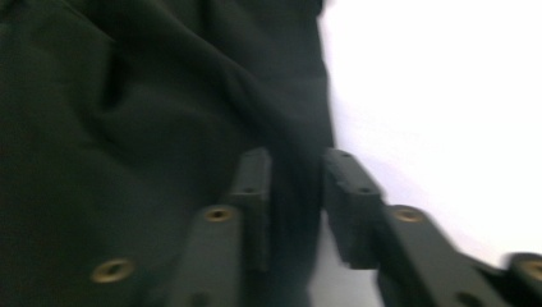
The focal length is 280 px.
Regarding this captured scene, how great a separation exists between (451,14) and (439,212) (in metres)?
0.150

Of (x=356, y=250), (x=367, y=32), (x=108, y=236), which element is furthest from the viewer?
(x=367, y=32)

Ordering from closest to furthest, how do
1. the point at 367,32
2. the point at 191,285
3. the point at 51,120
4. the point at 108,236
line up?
the point at 191,285
the point at 108,236
the point at 51,120
the point at 367,32

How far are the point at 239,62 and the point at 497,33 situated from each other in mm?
170

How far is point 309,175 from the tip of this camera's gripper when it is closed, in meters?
0.008

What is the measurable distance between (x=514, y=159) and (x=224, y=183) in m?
0.139

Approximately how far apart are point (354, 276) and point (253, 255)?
0.160 feet

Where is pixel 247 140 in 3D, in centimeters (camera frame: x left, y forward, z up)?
(1.1, 13.3, 0.6)

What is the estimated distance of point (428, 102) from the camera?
0.151 m

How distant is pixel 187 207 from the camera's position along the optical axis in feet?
0.383

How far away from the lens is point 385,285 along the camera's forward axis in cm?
6.5

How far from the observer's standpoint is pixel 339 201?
80 mm

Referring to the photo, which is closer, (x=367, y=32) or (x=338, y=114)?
(x=338, y=114)

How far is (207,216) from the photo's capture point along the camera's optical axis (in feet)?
0.227

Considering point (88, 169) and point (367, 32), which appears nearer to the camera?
point (88, 169)

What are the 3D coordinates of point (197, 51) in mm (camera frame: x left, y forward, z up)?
(40, 151, 55)

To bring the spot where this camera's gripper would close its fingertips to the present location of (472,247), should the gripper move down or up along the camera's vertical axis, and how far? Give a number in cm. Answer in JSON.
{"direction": "down", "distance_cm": 3.2}

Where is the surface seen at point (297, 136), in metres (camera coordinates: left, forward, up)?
(-0.012, 0.124, 0.007)

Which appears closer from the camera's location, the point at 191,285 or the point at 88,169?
the point at 191,285

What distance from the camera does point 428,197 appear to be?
123mm

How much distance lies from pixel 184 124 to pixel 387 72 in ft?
0.391

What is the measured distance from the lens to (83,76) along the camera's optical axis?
154 mm

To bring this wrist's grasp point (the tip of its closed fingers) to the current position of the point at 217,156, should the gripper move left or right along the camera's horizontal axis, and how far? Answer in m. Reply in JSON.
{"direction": "left", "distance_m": 0.033}

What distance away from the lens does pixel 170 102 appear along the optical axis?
0.140 meters

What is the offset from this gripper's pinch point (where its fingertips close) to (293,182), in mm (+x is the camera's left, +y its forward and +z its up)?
(-1, 3, -6)

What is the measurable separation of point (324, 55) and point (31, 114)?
15.9 cm

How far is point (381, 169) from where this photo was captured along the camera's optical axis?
0.131m
